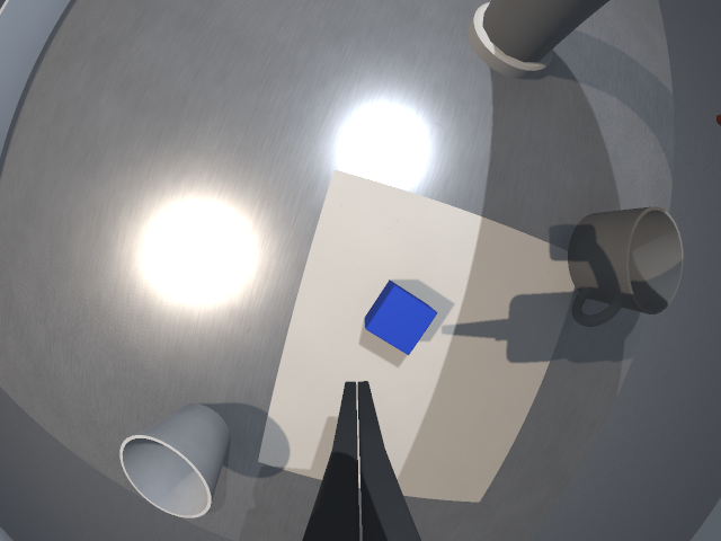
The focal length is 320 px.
1. Camera-wise, the surface at (77, 122) or the mug at (608, 262), which is closer?
the mug at (608, 262)
2. what depth is the surface at (548, 56) at
(in cm)
around 23.5 cm
3. is the camera less than 10 cm away from the cup at (168, 469)
Return a boolean.
false
4. What's the camera depth reading for the cube at (399, 318)? (in cm)
around 23.2 cm
5. Compute the depth of the surface at (106, 329) in camera coordinates. (in cm)
around 27.2 cm
6. Guess how far the surface at (329, 24) is from the lens. (in cm)
around 25.2 cm
7. At what distance from the camera does the surface at (441, 440) appear? (in cm)
around 28.1 cm
